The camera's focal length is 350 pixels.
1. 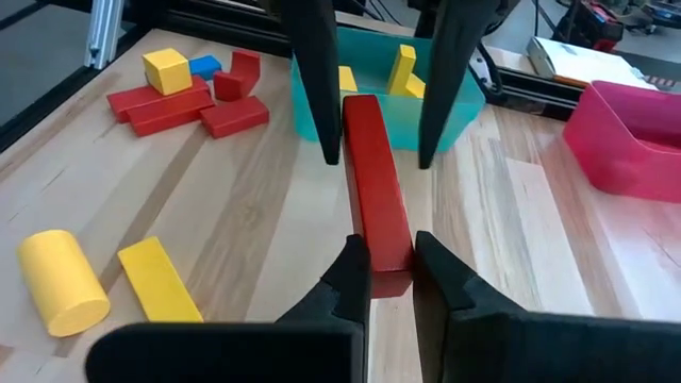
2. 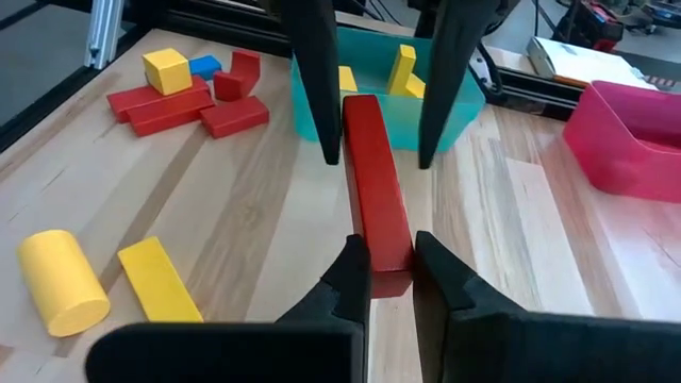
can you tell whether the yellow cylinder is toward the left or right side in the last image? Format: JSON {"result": "left"}
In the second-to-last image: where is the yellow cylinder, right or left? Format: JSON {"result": "left"}
